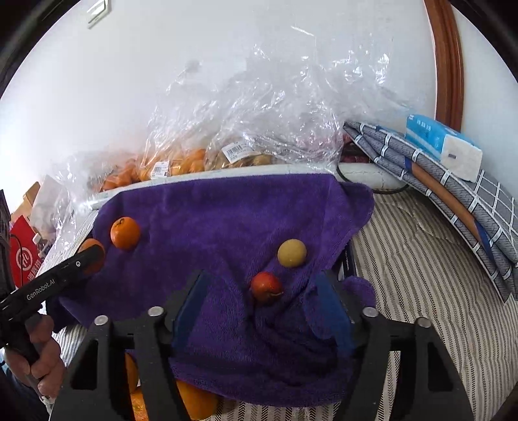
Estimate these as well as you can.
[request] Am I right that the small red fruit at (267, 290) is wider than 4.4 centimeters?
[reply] No.
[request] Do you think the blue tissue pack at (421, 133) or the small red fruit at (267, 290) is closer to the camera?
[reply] The small red fruit.
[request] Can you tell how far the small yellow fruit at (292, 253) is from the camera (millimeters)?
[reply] 155 millimeters.
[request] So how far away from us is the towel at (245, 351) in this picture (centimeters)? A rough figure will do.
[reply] 11 centimeters.
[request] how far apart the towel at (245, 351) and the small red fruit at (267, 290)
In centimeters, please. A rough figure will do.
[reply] 5 centimeters.
